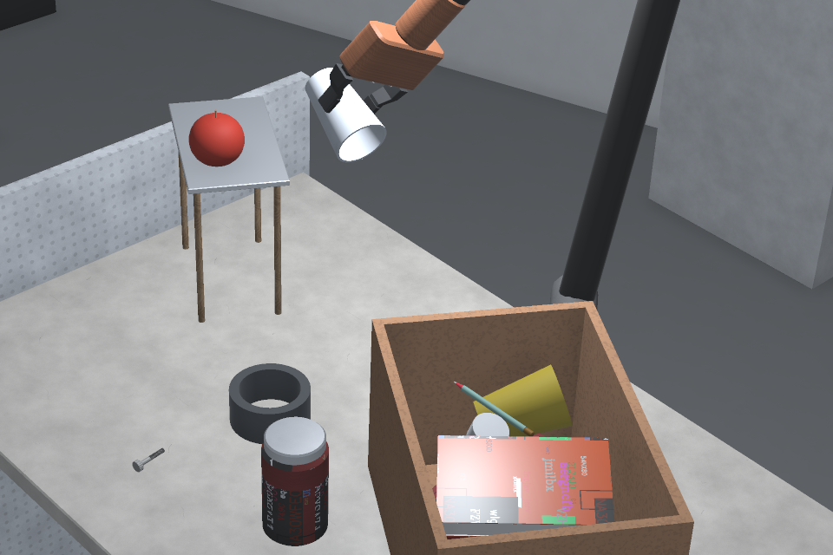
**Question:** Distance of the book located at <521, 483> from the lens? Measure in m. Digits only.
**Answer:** 1.94

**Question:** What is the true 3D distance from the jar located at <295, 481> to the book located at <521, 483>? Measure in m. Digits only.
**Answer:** 0.26

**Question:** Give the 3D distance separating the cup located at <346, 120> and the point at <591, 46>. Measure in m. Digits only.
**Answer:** 2.45

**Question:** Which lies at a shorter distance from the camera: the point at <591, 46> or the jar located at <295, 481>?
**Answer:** jar located at <295, 481>

